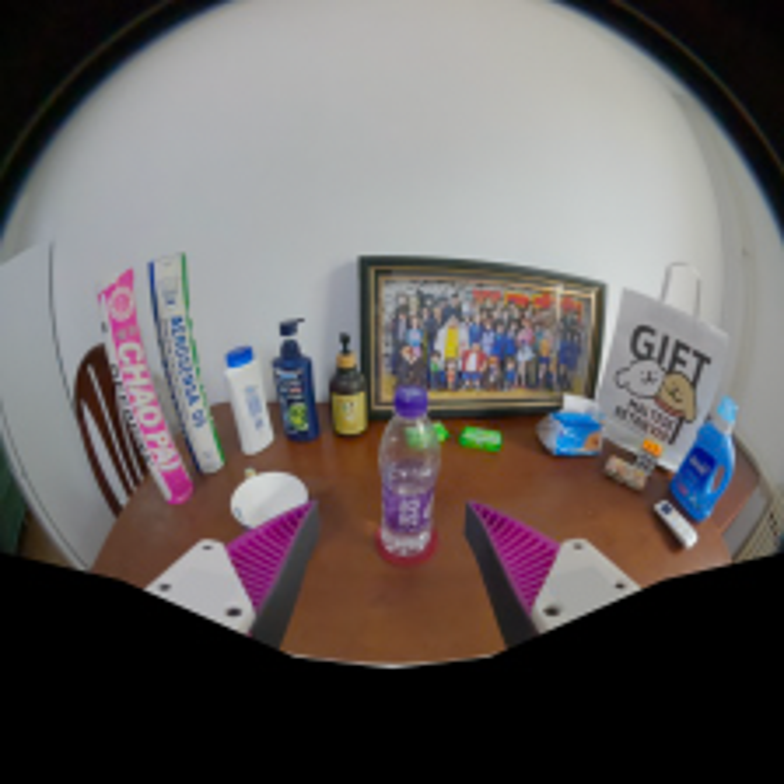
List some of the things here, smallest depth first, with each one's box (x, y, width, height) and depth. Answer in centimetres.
- clear plastic water bottle: [378, 385, 63, 175]; 28.9 cm
- white bowl: [231, 472, 77, 56]; 35.1 cm
- white shampoo bottle: [224, 346, 49, 109]; 48.8 cm
- dark blue pump bottle: [273, 318, 45, 123]; 51.7 cm
- blue tissue pack: [536, 410, 66, 45]; 53.8 cm
- framed group photo: [360, 256, 246, 160]; 63.7 cm

